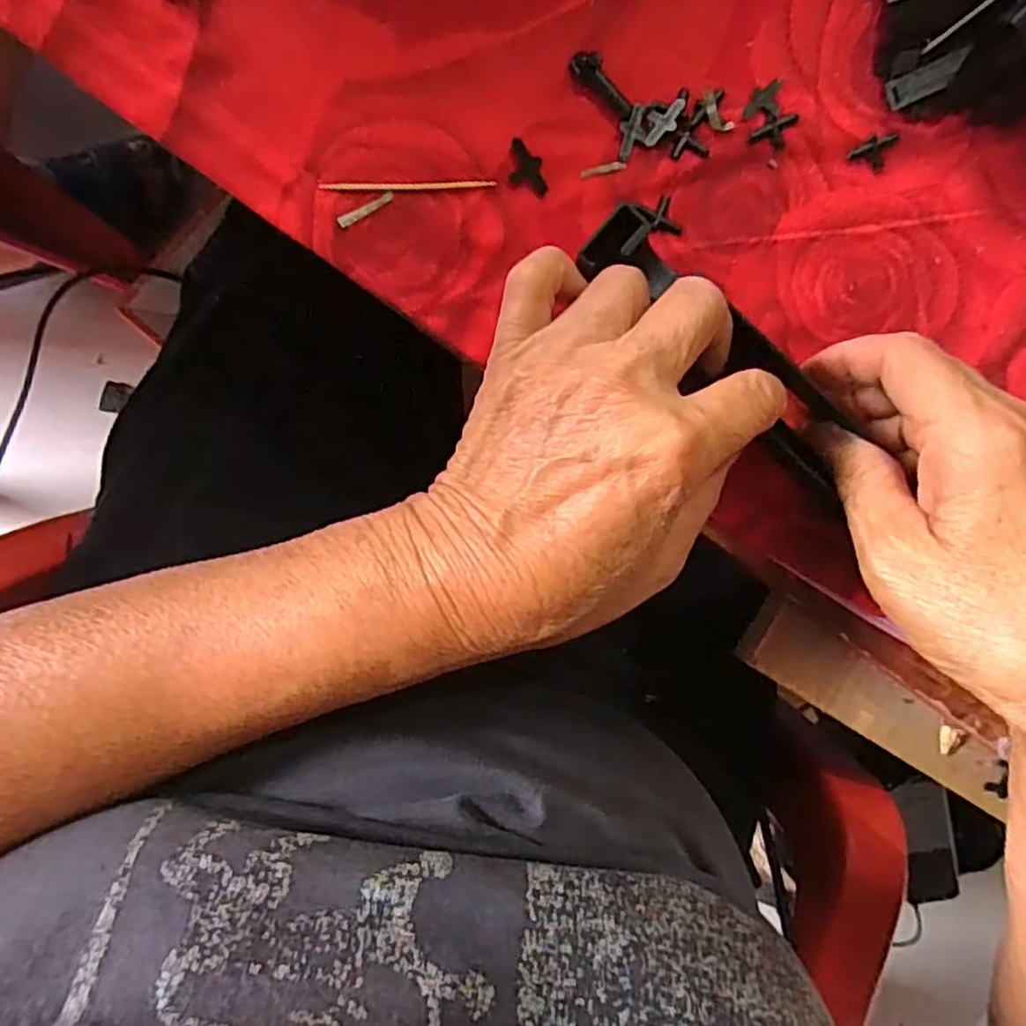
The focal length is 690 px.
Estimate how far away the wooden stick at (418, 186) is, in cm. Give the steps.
Opposite edges: (318, 188), (497, 186)
Actual size ~ 6.4 cm
Size in pixels = sqrt((497 - 318)**2 + (188 - 186)**2) = 179 px
Depth = focal length * actual size / size in pixels = 690 * 6.4 / 179 = 24.7 cm
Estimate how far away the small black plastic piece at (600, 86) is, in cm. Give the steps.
Opposite edges: (575, 52), (622, 121)
Actual size ~ 3.1 cm
Size in pixels = sqrt((622 - 575)**2 + (121 - 52)**2) = 83 px
Depth = focal length * actual size / size in pixels = 690 * 3.1 / 83 = 25.8 cm
